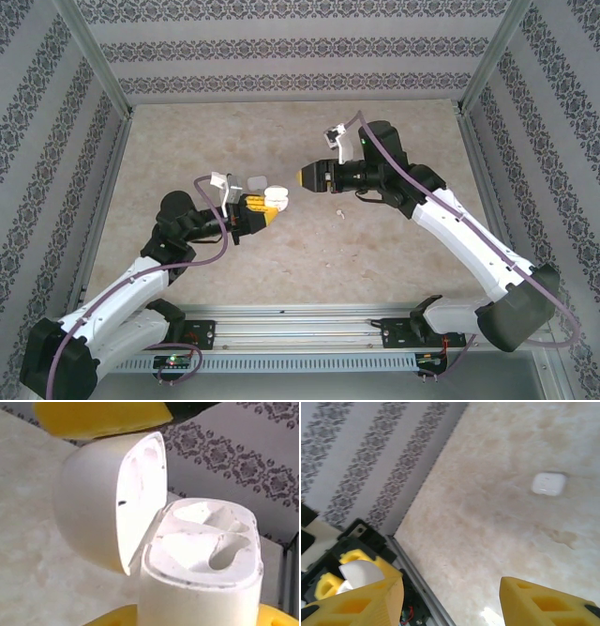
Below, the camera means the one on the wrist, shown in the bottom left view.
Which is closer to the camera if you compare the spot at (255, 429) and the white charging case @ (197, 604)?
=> The white charging case @ (197, 604).
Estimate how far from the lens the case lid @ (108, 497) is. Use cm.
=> 8 centimetres.
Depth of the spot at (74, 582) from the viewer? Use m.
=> 0.50 metres.
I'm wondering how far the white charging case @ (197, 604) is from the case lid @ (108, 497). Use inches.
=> 1 inch.
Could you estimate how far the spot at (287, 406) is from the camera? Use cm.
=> 69 centimetres.
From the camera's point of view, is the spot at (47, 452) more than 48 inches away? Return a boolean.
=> False
